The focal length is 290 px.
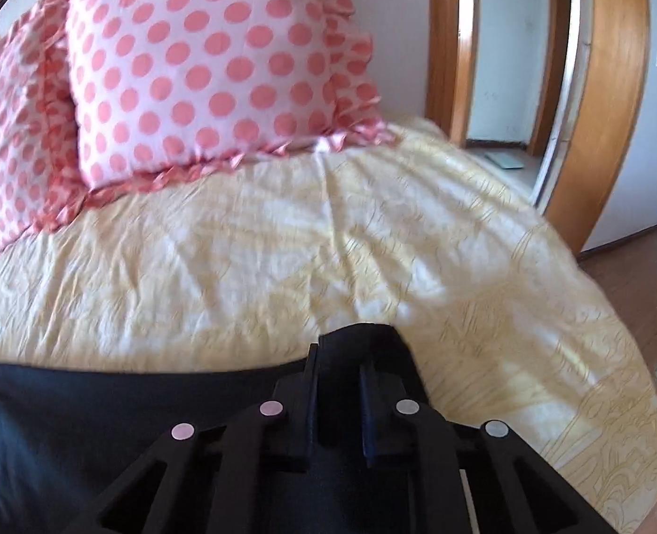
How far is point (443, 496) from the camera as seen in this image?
0.137 ft

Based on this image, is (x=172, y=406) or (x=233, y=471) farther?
(x=172, y=406)

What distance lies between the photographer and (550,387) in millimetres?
108

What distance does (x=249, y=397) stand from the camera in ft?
0.367

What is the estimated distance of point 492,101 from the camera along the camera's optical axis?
5.946ft

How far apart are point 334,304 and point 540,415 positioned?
128 mm

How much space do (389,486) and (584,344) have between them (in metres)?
0.143

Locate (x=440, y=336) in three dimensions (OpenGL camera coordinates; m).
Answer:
(0.058, -0.035, -0.139)

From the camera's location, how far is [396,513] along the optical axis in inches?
2.91

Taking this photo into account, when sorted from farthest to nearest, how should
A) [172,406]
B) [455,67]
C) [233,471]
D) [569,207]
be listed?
1. [569,207]
2. [455,67]
3. [172,406]
4. [233,471]

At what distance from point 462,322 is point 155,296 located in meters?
0.193

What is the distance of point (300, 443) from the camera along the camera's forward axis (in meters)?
0.061

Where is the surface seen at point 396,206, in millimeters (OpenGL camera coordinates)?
(52, 46, -215)

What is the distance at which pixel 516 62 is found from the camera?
1.496 metres

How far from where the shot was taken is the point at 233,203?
9.40 inches

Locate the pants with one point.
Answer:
(105, 410)

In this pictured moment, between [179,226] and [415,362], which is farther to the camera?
[179,226]

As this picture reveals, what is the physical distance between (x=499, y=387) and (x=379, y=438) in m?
0.088
